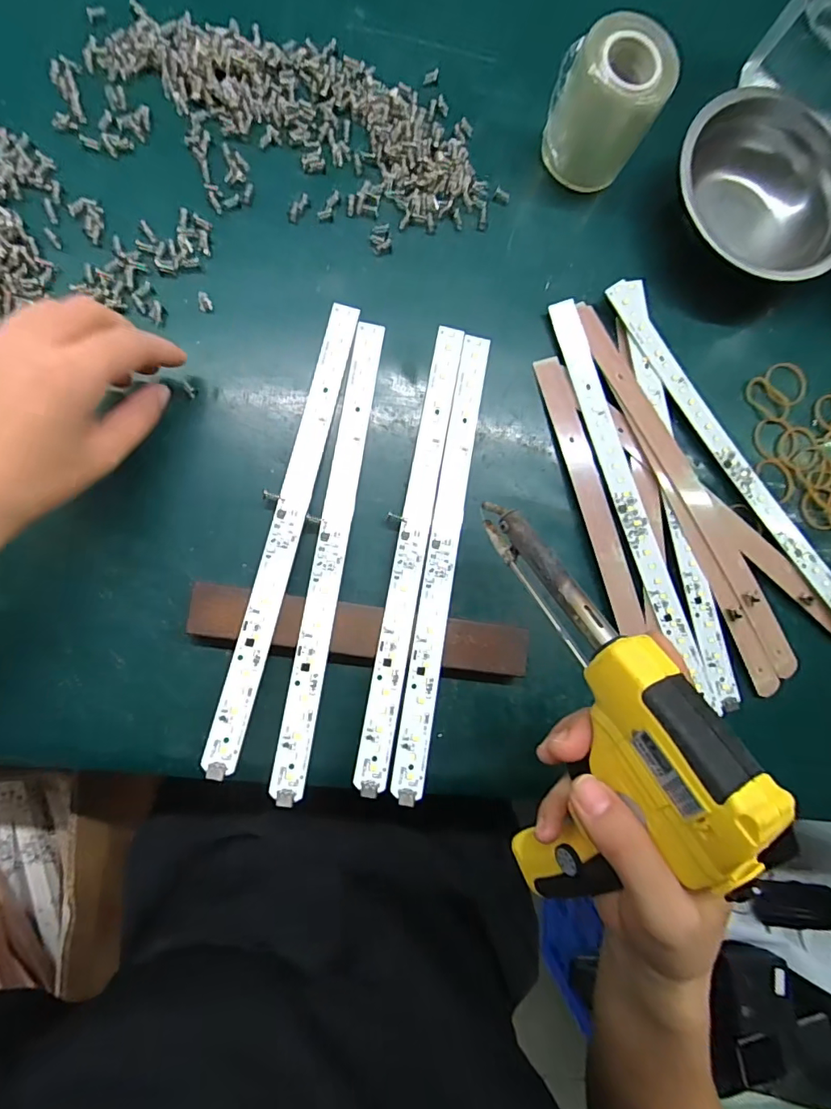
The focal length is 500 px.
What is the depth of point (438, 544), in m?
0.301
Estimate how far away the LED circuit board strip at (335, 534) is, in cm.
29.7
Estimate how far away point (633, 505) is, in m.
0.327
